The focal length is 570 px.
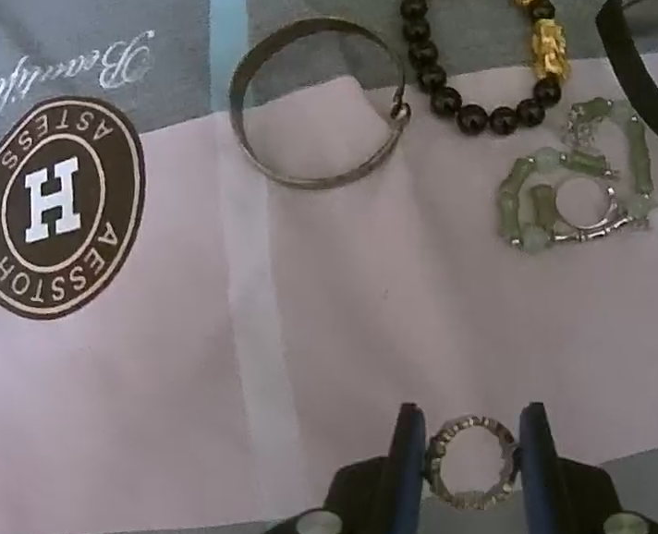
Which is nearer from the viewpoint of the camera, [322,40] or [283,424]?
[283,424]

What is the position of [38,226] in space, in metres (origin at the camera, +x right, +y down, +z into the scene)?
(-0.109, -0.015, 0.191)

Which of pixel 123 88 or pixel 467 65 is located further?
pixel 123 88

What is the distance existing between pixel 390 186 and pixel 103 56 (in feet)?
0.420

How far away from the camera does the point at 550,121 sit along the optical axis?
0.549 feet

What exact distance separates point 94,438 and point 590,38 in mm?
216

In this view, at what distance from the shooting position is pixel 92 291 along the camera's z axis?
0.599 feet

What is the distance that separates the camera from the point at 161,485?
166 millimetres

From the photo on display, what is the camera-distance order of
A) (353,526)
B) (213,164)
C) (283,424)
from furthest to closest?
(213,164)
(283,424)
(353,526)

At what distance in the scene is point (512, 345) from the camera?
156 mm

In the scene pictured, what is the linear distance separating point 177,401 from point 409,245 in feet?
0.283

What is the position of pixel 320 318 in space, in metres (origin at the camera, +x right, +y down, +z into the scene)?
(-0.003, 0.015, 0.168)

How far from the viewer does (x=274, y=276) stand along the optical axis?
17.2cm

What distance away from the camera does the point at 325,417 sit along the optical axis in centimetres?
16.2

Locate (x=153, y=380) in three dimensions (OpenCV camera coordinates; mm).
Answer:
(-57, 35, 173)

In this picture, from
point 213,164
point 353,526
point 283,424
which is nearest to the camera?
point 353,526

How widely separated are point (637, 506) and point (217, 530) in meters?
0.128

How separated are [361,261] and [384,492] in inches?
3.56

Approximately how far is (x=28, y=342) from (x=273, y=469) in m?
0.100

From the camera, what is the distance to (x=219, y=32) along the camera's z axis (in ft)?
0.638

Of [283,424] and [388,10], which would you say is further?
[388,10]

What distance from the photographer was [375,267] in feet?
0.549

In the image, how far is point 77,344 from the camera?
0.180m
